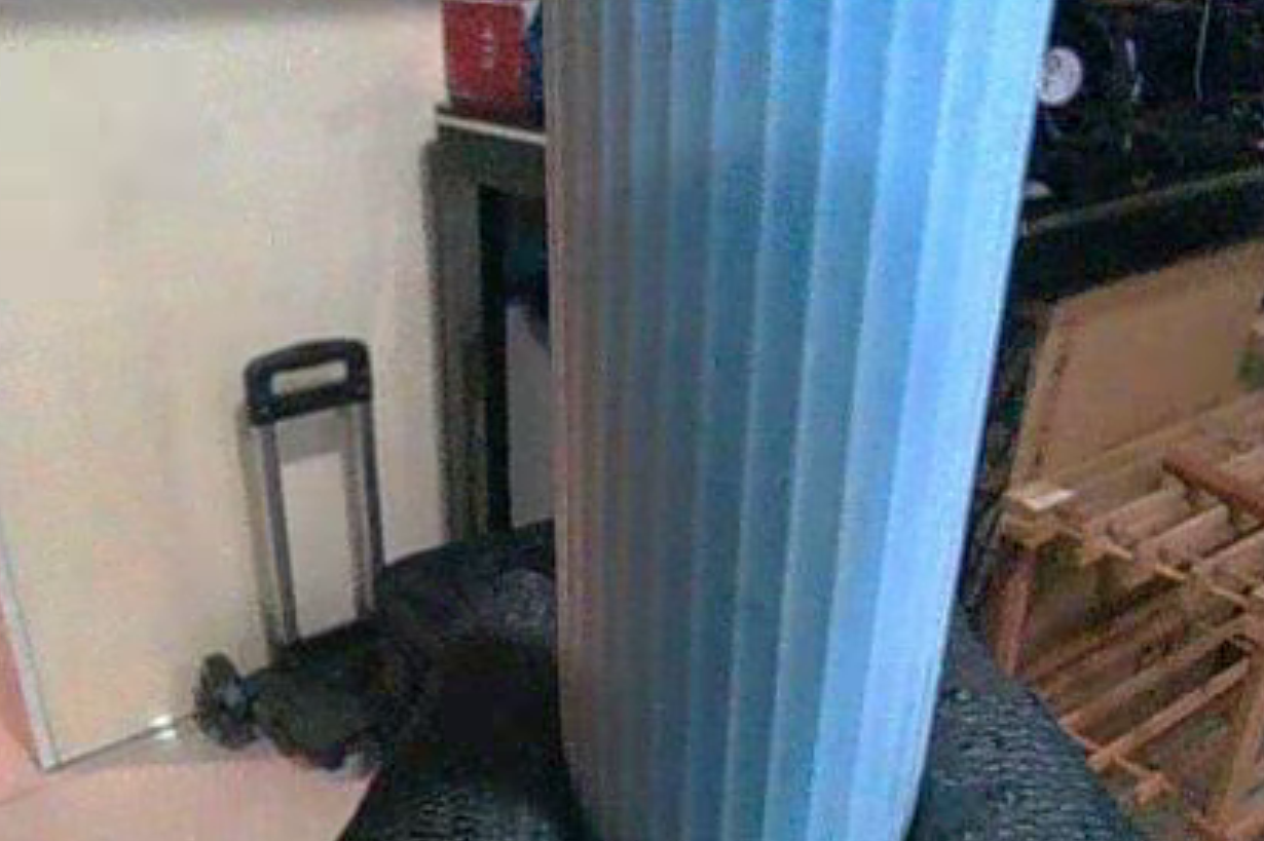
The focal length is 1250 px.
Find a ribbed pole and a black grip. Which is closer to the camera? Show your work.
Ribbed pole: at (766, 445), depth ≈ 5.8 cm
Black grip: at (266, 374), depth ≈ 132.0 cm
Comparison: 5.8 < 132.0
Answer: ribbed pole
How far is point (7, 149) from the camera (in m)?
1.119
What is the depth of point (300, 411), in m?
1.357
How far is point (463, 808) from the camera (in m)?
0.071
